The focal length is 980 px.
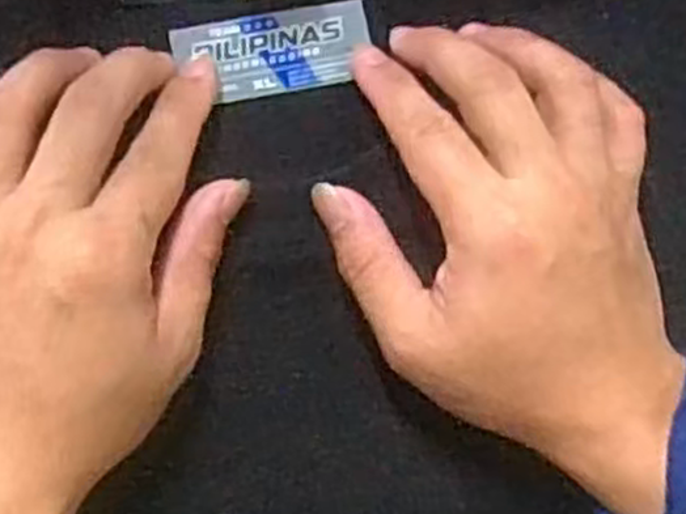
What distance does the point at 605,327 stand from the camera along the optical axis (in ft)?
1.047

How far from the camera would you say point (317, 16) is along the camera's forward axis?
1.153ft

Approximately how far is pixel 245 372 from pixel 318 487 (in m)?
0.058

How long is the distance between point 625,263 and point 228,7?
6.53 inches

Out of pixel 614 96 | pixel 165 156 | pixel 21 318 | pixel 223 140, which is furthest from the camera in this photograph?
pixel 223 140

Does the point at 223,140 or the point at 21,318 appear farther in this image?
the point at 223,140

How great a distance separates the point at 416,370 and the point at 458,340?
1.9 centimetres

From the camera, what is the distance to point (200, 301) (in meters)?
0.323

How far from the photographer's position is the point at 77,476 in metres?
0.296

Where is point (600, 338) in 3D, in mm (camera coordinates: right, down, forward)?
(81, 26, 317)

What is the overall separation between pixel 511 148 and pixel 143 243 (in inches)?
4.80

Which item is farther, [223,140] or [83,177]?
[223,140]

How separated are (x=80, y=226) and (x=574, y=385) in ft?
0.524

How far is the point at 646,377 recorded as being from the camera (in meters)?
0.321

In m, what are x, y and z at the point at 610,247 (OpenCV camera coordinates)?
(0.086, -0.003, 0.324)

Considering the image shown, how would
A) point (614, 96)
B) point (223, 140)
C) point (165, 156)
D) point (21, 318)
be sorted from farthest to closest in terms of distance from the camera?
point (223, 140)
point (614, 96)
point (165, 156)
point (21, 318)

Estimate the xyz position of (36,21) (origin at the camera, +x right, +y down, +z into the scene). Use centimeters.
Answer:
(-10.6, -8.1, 33.3)

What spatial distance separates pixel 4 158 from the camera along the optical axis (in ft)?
0.977

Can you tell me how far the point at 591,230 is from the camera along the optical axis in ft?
1.041

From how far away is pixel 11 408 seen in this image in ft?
0.936

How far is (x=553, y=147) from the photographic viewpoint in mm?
326

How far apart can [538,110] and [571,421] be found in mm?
103

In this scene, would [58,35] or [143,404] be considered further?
[58,35]
